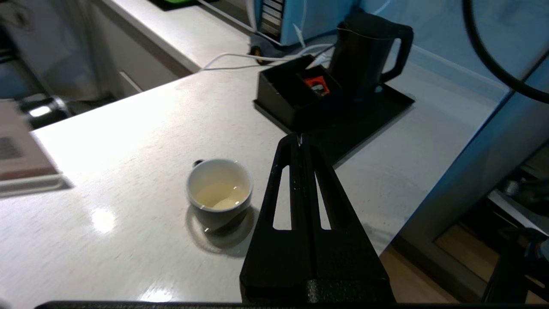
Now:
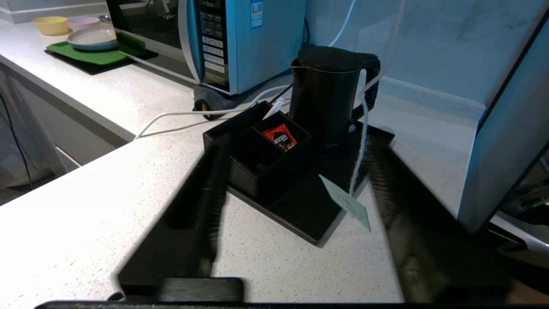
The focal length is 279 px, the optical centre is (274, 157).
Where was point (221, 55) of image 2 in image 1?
[279, 9]
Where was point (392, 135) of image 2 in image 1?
[412, 101]
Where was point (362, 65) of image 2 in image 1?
[396, 34]
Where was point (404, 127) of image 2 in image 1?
[427, 96]
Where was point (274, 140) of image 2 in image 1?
[312, 88]
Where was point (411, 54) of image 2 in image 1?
[451, 31]
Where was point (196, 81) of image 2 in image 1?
[253, 29]
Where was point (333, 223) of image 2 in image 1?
[345, 156]
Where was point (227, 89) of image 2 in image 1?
[278, 40]
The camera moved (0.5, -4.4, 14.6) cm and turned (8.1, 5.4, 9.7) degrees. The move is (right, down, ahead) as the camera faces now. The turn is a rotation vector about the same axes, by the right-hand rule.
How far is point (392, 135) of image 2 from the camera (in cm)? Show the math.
Match in image 1: (412, 101)
Lens distortion: small
Corrected for the turn = (412, 101) rotated by (-8.1, -5.4, -9.7) degrees = (371, 124)
Shift in x = 371 - 392 = -21 px
Pixels from centre = 371 - 274 = 97 px
Depth = (focal length × move right - pixels from centre × move ahead) / shift = (279 × 0.5 - 97 × 14.6) / (-21) = (139.5 - 1416.2) / (-21) = -1276.7 / (-21) = 60.8 cm
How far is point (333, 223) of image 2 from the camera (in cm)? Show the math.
Match in image 1: (345, 156)
Lens distortion: small
Corrected for the turn = (345, 156) rotated by (-8.1, -5.4, -9.7) degrees = (320, 186)
Shift in y = 186 - 223 = -37 px
Pixels from centre = 186 - 157 = 29 px
Depth = (focal length × move down - pixels from centre × move ahead) / shift = (279 × (-4.4) - 29 × 14.6) / (-37) = (-1227.6 - 423.4) / (-37) = -1651 / (-37) = 44.6 cm
